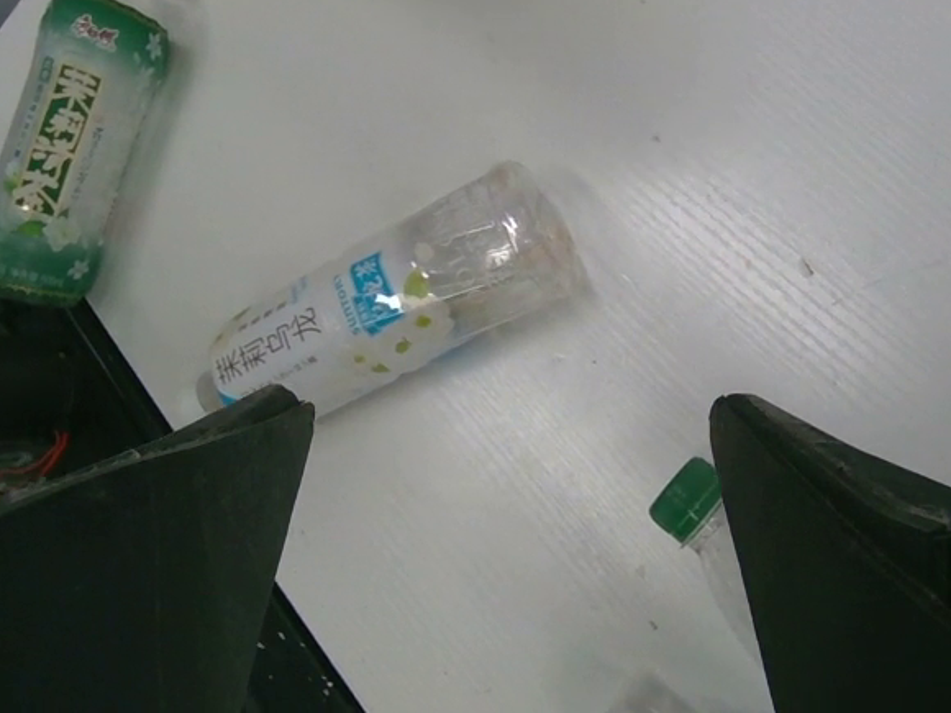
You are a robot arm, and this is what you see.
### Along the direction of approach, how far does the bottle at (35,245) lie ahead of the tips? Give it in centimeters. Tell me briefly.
Around 19.7cm forward.

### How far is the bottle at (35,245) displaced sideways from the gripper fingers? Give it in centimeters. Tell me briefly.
Just about 26.6cm to the left.

